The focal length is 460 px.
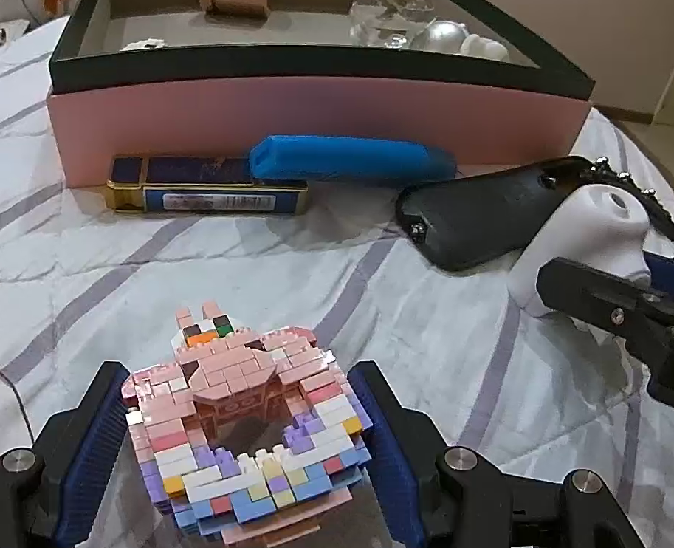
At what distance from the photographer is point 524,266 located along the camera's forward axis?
16.6 centimetres

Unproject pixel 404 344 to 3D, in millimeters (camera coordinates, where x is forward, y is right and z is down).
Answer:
(147, 22, 23)

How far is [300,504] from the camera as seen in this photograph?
8.2cm

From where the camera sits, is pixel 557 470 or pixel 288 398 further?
pixel 557 470

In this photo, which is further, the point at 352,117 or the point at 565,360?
the point at 352,117

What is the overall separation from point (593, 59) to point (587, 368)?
2.416 m

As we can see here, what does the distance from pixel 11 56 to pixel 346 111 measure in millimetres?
244

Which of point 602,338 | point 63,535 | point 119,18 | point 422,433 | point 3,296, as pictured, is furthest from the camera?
point 119,18

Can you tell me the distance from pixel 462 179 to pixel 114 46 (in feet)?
0.746

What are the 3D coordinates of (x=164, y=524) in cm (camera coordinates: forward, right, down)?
(9.5, -3.9, 6.3)

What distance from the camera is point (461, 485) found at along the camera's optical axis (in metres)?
0.074

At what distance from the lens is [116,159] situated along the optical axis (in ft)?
0.523

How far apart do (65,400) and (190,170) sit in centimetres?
9.8

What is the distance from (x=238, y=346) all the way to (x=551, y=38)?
216.7 centimetres

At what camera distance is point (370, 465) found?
0.096m

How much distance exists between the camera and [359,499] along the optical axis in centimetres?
11.1

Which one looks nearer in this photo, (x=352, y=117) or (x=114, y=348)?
(x=114, y=348)

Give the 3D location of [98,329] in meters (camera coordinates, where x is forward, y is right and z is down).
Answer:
(0.125, -0.072, 0.018)

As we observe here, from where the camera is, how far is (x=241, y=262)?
0.155m

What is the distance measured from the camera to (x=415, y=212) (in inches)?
7.11

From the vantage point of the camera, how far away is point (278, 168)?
15.3cm

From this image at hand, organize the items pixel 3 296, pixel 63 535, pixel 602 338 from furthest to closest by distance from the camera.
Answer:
pixel 602 338 > pixel 3 296 > pixel 63 535

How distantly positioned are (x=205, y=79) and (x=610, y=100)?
2.789 meters
